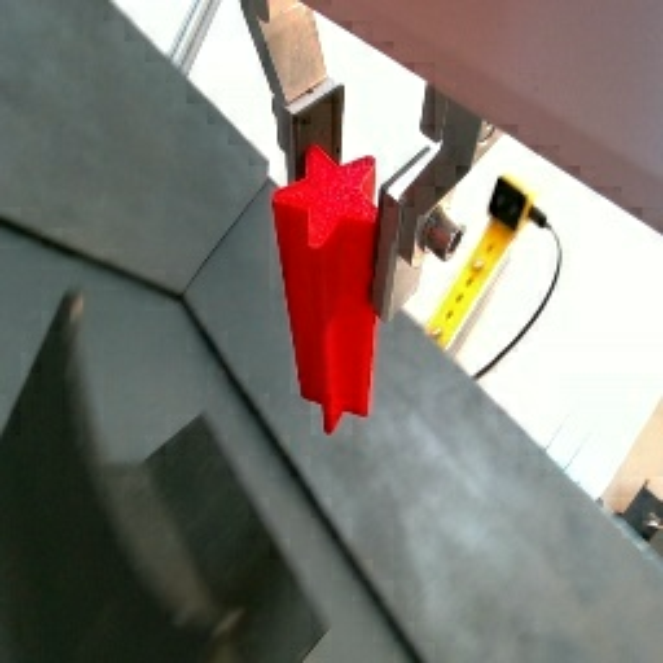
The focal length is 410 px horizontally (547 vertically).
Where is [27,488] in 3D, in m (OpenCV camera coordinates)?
(-0.113, 0.044, 0.153)

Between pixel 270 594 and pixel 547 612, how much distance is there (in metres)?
0.231

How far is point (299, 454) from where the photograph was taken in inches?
14.25

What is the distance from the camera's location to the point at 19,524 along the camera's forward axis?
15.2 centimetres

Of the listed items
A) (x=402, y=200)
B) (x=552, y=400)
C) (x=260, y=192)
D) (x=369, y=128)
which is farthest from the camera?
(x=369, y=128)

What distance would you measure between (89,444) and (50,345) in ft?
0.134

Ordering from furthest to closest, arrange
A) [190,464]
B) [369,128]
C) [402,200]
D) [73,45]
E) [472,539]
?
1. [369,128]
2. [73,45]
3. [472,539]
4. [190,464]
5. [402,200]

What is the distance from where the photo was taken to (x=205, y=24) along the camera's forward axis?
884 mm

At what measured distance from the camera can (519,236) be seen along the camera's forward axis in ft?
1.718

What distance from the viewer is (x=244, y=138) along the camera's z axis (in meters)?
0.566

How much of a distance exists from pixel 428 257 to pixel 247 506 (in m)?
0.412

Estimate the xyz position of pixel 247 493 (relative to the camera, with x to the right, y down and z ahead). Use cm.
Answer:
(-4.3, 6.6, 22.6)

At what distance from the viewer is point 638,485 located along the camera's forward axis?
9.866 feet

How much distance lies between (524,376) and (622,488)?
3.342 metres

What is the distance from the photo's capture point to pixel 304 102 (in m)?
0.129

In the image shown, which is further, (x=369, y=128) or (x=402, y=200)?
(x=369, y=128)

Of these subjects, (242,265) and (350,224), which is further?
(242,265)

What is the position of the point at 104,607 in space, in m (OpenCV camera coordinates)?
(-0.067, 0.063, 0.123)

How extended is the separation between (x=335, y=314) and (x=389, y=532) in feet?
0.775

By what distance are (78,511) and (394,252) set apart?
12.1 centimetres

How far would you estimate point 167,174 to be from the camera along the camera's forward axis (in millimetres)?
448

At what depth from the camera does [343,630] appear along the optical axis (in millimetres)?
263

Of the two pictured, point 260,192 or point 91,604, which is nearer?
point 91,604
